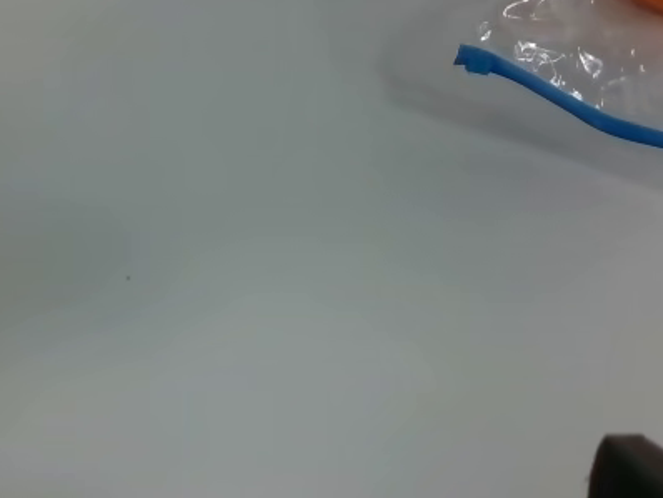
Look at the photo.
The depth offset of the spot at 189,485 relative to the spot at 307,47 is -0.07 meters.
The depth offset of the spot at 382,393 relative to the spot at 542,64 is -0.06 meters.
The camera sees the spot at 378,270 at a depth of 0.39 meters.
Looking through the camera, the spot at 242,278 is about 0.38 meters away.
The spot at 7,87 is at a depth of 0.40 meters.
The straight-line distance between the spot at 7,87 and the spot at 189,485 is 0.17 meters.
